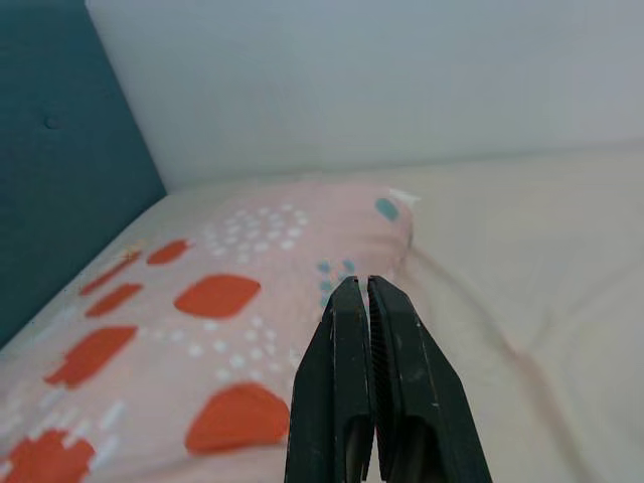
the point at <59, 380> camera distance: 27.1 cm
the point at <389, 165> range from camera: 89.0 cm
more distant of the point at <227, 378> / the point at <176, 207>: the point at <176, 207>
estimated depth of the point at <163, 274>: 37.3 cm
the point at <408, 158> depth (from camera): 87.5 cm
